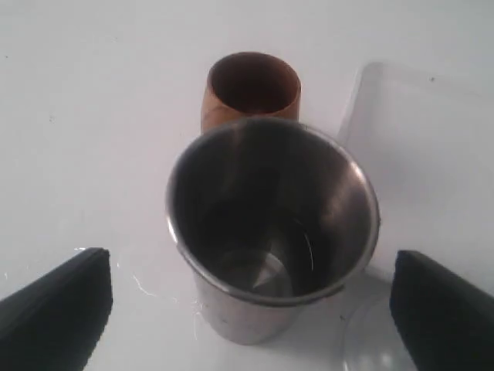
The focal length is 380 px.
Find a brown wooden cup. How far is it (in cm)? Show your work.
Pixel: (249, 83)
Opposite edges: (204, 94), (299, 81)
Span in pixels = sqrt((299 - 204)^2 + (94 - 81)^2) = 96 px
Physical span: about 7.1 cm
Distance from the camera = focal length * physical span / span in pixels = 380 * 7.1 / 96 = 28.1 cm
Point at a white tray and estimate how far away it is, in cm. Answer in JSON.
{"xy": [417, 129], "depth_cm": 37.9}
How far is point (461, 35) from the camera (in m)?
0.51
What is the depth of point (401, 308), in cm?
11.3
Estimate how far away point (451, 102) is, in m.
0.41
